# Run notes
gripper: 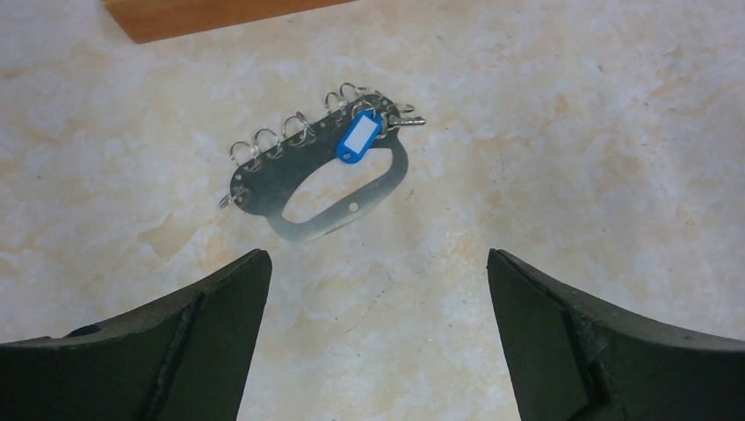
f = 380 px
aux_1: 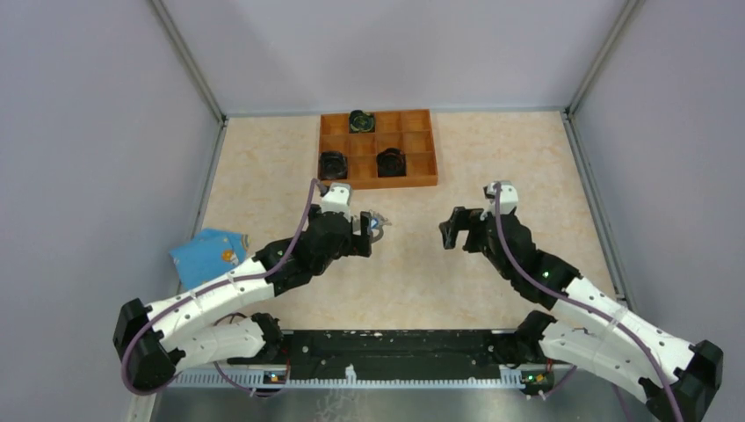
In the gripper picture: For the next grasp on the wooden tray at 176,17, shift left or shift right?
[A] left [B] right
A
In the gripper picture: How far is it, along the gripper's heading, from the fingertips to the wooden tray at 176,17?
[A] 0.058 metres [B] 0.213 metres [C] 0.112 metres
B
